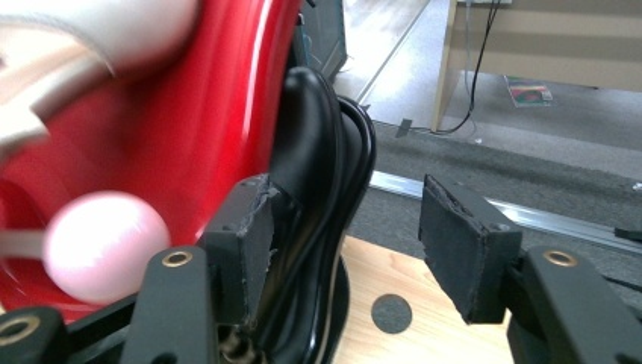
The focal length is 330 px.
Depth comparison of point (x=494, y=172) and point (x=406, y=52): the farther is point (x=406, y=52).
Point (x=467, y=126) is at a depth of 1.59 m.
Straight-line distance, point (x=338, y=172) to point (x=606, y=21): 1.27 m.
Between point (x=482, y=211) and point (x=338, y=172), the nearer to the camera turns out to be point (x=482, y=211).
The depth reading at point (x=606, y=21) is 1.04 m.
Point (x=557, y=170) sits 1.35 m from the camera.
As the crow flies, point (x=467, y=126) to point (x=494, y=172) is 0.31 m.
